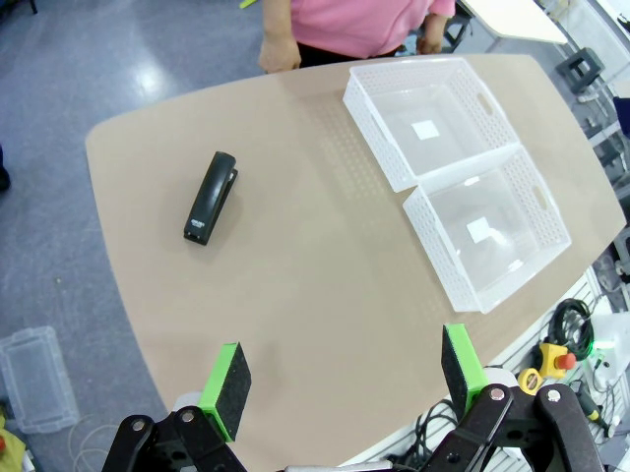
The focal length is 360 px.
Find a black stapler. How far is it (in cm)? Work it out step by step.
Location: (221, 174)
Edges: (192, 240), (229, 155)
Apparent span = sqrt((229 - 192)^2 + (240 - 155)^2) = 93 px
True span: about 11.9 cm
Distance from the camera = focal length * true span / apparent span = 360 * 11.9 / 93 = 46.1 cm
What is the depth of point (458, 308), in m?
0.520
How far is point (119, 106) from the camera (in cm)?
143.4
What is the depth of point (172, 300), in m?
0.430
